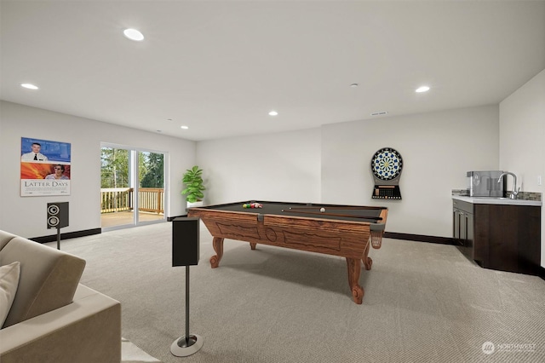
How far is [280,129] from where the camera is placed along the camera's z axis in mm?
5961

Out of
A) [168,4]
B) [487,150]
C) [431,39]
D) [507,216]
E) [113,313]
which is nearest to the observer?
[113,313]

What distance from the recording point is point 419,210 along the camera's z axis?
455 centimetres

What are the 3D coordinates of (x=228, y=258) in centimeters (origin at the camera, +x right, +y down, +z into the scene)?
(-66, 117, 353)

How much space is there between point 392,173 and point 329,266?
8.62 feet

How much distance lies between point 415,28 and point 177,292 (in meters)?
3.41

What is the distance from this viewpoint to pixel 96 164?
204 inches

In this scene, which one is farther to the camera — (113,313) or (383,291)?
(383,291)

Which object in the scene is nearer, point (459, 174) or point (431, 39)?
point (431, 39)

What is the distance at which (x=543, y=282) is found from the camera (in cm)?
268

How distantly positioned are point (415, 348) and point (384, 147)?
392cm

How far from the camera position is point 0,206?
12.8 ft

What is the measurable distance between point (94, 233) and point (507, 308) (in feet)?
22.1

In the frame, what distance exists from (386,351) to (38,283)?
2.03 metres

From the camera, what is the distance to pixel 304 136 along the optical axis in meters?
5.96

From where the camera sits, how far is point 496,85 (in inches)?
127

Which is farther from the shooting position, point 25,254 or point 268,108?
point 268,108

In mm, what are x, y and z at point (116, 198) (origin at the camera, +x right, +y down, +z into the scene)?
(-4019, 427, 5988)

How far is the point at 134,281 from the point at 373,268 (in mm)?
2992

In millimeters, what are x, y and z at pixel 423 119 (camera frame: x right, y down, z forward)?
(2936, -1199, 4523)

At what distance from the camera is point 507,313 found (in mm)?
2057

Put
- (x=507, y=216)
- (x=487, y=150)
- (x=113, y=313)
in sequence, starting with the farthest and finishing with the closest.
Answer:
(x=487, y=150), (x=507, y=216), (x=113, y=313)

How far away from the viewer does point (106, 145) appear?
5.45m
